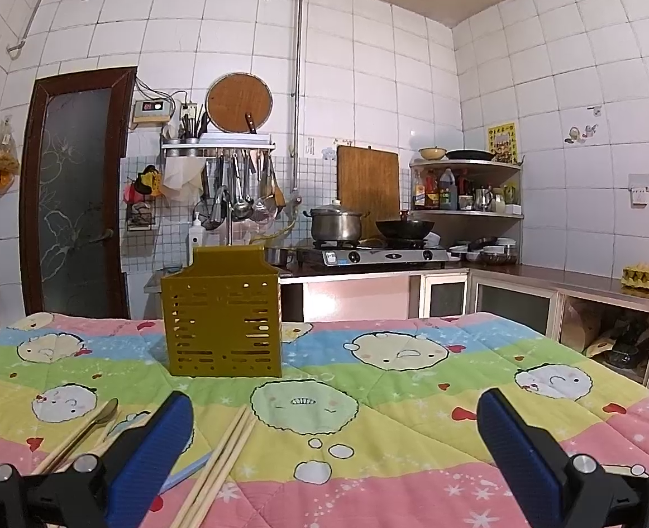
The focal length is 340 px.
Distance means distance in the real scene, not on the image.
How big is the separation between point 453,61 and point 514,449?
9.792 feet

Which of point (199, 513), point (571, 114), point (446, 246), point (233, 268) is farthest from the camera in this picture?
point (446, 246)

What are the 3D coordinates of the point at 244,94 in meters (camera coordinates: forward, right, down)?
(1.704, -0.442, -0.939)

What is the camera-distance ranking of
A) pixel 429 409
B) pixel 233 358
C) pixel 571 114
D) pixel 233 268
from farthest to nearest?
pixel 571 114 → pixel 233 268 → pixel 233 358 → pixel 429 409

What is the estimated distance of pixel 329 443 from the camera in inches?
10.54

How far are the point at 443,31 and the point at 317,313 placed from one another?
8.281 feet

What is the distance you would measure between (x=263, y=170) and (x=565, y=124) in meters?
1.786

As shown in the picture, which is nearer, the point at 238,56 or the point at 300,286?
the point at 300,286

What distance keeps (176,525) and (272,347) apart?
26.5cm

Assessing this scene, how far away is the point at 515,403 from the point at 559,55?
2.258 meters

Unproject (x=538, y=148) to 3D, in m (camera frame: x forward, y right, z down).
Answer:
(1.772, 1.325, -0.753)

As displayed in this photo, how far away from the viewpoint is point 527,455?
0.066 metres

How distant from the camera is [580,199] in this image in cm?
153.6

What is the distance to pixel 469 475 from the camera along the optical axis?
0.674 ft

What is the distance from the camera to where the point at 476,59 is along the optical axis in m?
2.125

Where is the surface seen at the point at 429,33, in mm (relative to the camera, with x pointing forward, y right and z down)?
(2200, 812, -1856)

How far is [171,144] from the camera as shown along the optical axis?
4.957 ft

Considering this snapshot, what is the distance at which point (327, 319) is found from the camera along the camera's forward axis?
1444mm

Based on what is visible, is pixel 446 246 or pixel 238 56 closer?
pixel 238 56

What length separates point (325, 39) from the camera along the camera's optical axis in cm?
187.7

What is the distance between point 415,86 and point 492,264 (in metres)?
1.346

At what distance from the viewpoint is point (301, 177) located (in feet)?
6.192

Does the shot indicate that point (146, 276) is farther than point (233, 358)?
Yes
